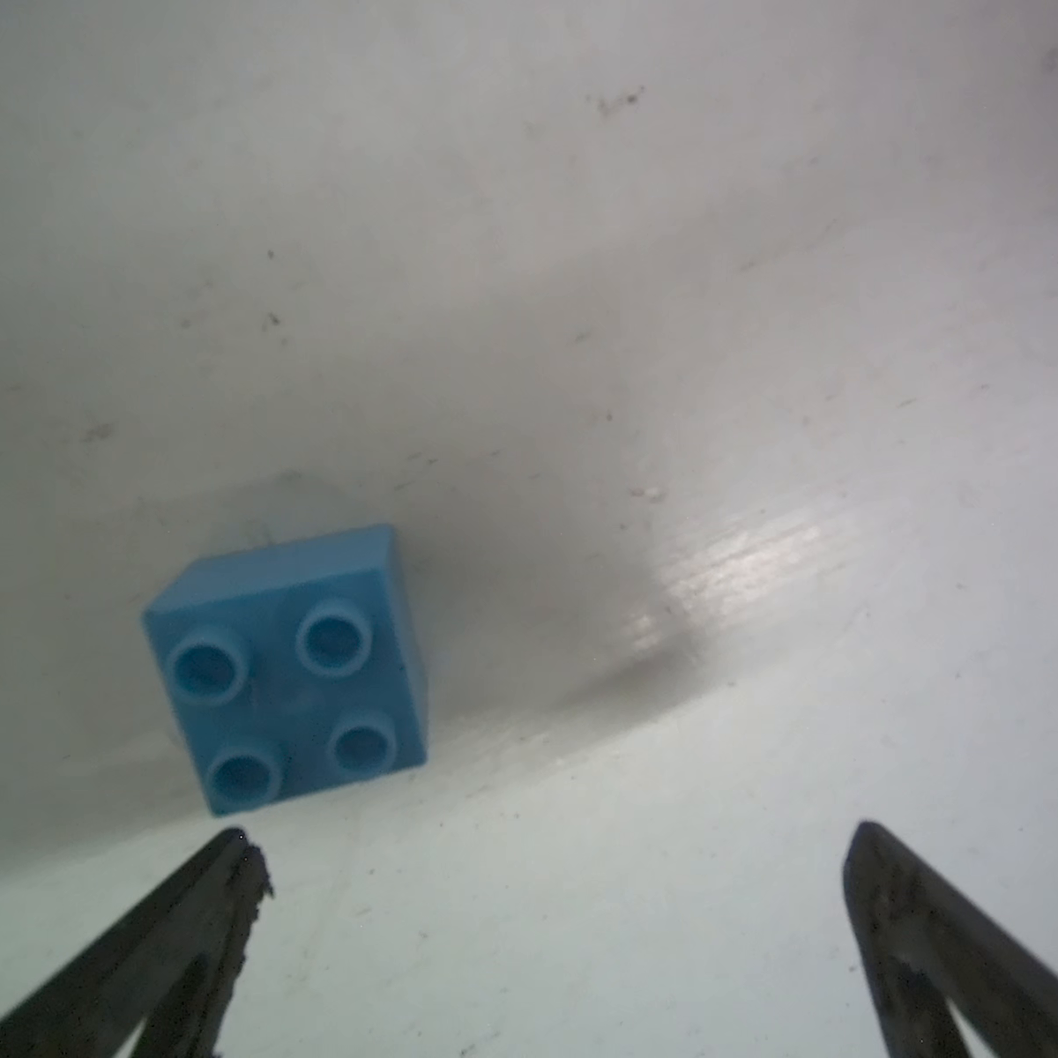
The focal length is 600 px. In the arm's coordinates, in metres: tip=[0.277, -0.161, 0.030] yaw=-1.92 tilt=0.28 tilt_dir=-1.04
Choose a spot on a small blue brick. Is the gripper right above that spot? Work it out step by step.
Small blue brick: at (289, 668)
Where the gripper would land: (534, 762)
Error right in the picture ≈ -0.037 m
Error up in the picture ≈ 0.034 m
Picture right, in the arm's axes = (cos(yaw), sin(yaw)) = (cos(-1.92), sin(-1.92)) = (-0.342, -0.940)
Picture up, in the arm's axes = (-sin(yaw), cos(yaw)) = (0.940, -0.342)
Move = error right × picture right + error up × picture up = -0.037 × (-0.342, -0.940) + 0.034 × (0.940, -0.342) = (0.045, 0.023) m
Target = tip + move = (0.277, -0.161) + (0.045, 0.023) = (0.322, -0.138) m
Length of the move = √(0.045² + 0.023²) = 0.051 m
Lined up (within 0.02 m)? 0.051 ≥ 0.02, so no
